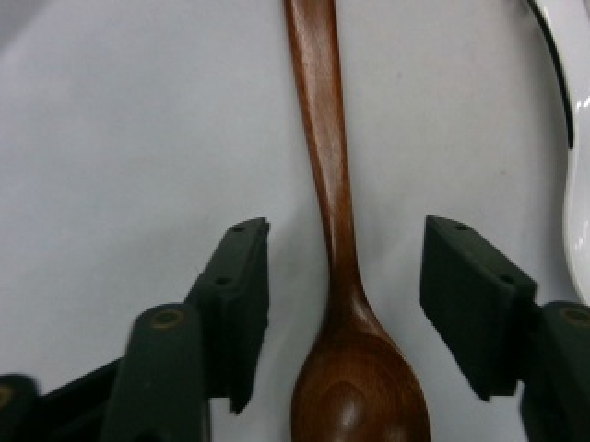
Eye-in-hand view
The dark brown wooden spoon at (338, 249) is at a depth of 0.117 meters.
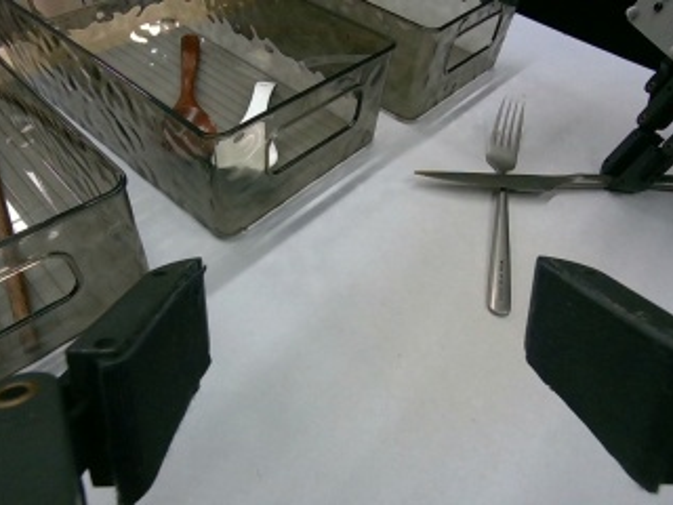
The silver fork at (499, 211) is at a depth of 0.309 meters.
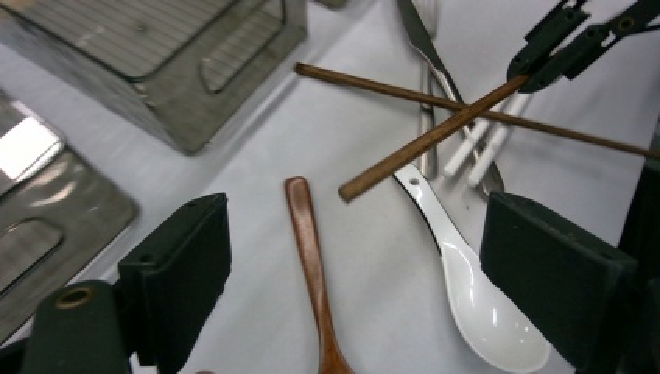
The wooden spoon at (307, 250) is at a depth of 0.202 meters.
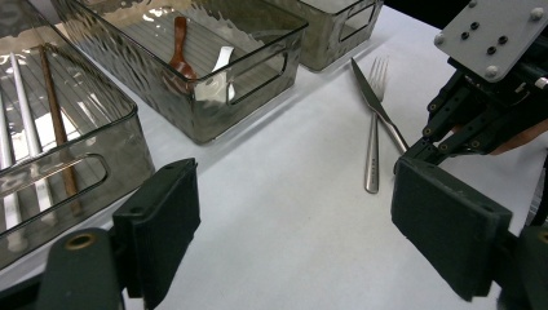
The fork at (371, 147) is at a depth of 0.287 meters.
